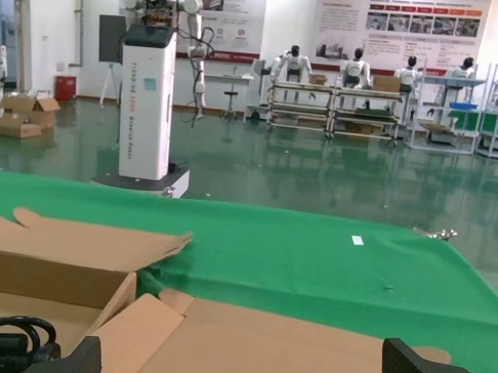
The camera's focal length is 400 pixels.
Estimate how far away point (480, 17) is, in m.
5.727
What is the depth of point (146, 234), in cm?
65.5
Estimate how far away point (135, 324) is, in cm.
38.5
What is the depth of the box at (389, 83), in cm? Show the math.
True size ≈ 35.3 cm
Edge pixels: (374, 82), (399, 85)
Size in the image = √((399 - 374)² + (85 - 82)²) = 25 px
Depth = focal length × true size / size in the image = 400 × 35.3 / 25 = 564.8 cm
